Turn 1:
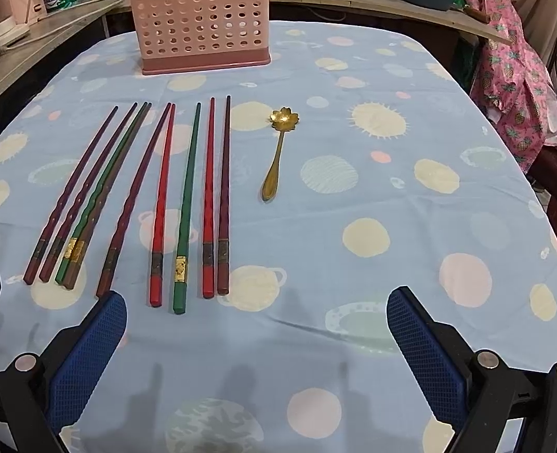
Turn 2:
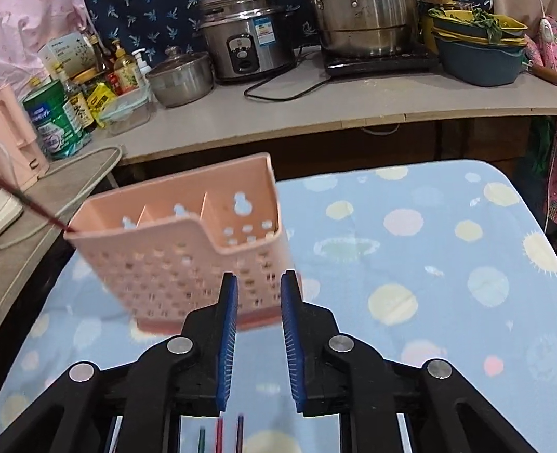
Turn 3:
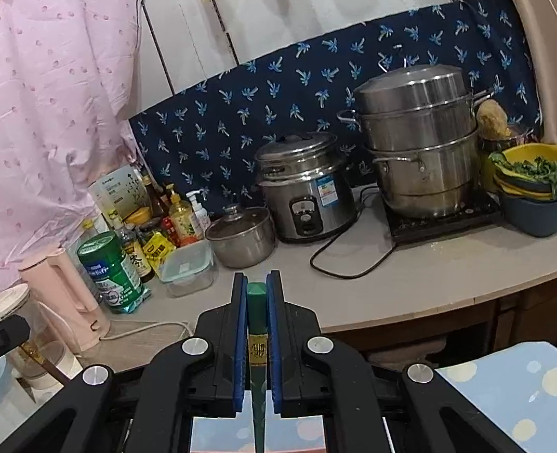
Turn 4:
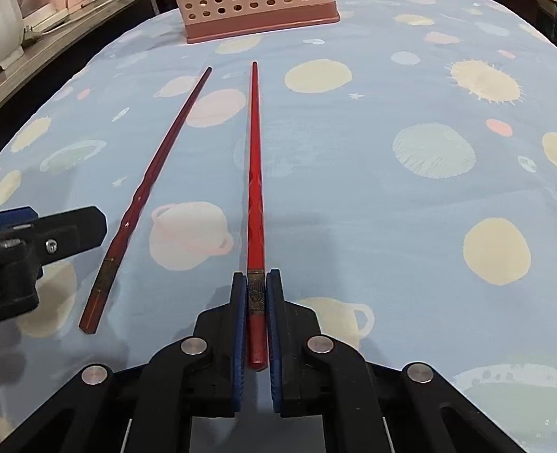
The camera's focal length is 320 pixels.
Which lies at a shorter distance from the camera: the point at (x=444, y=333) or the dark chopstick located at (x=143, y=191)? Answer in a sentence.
Of the point at (x=444, y=333) and the dark chopstick located at (x=143, y=191), the one in front from the camera's view is the point at (x=444, y=333).
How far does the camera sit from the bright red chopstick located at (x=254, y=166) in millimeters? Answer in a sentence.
The camera is separated from the bright red chopstick located at (x=254, y=166) by 174 millimetres.
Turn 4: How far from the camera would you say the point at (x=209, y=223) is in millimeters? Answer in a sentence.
Along the camera's viewing axis, the point at (x=209, y=223) is 159 millimetres out.
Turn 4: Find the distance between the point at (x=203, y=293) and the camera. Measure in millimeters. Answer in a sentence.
The estimated depth of the point at (x=203, y=293) from the camera is 136 millimetres.
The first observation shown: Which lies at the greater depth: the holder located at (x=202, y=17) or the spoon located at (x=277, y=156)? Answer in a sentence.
Of the two, the holder located at (x=202, y=17) and the spoon located at (x=277, y=156), the farther is the holder.
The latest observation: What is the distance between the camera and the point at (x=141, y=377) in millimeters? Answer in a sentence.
The z-distance from the camera to the point at (x=141, y=377) is 62 millimetres.
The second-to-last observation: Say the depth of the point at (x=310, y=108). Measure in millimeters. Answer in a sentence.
The point at (x=310, y=108) lies at roughly 973 millimetres from the camera.
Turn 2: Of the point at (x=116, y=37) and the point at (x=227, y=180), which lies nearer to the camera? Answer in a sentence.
Between the point at (x=116, y=37) and the point at (x=227, y=180), the one that comes first in depth is the point at (x=227, y=180).
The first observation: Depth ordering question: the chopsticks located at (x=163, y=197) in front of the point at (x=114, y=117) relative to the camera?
Yes.
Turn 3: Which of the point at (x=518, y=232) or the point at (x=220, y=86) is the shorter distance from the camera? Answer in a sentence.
Between the point at (x=518, y=232) and the point at (x=220, y=86), the one more in the foreground is the point at (x=518, y=232).
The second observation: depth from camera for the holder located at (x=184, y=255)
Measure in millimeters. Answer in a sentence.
The holder located at (x=184, y=255) has a depth from the camera of 243 millimetres.
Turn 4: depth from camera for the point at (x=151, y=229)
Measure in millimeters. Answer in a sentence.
Seen from the camera, the point at (x=151, y=229) lies at a depth of 163 millimetres.
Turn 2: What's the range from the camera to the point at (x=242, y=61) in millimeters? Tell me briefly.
The depth of the point at (x=242, y=61) is 755 millimetres.
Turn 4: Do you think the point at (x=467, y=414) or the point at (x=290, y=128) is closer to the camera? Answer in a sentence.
Of the point at (x=467, y=414) and the point at (x=290, y=128), the lower depth value goes to the point at (x=467, y=414).
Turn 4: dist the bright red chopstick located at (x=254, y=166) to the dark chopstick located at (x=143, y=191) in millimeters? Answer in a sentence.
The vector from the bright red chopstick located at (x=254, y=166) to the dark chopstick located at (x=143, y=191) has a length of 67 millimetres.
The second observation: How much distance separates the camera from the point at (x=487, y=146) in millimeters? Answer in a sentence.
The distance from the camera to the point at (x=487, y=146) comes out to 646 millimetres.
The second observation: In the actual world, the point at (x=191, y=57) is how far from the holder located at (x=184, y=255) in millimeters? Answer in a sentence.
The distance from the point at (x=191, y=57) to the holder located at (x=184, y=255) is 711 millimetres.
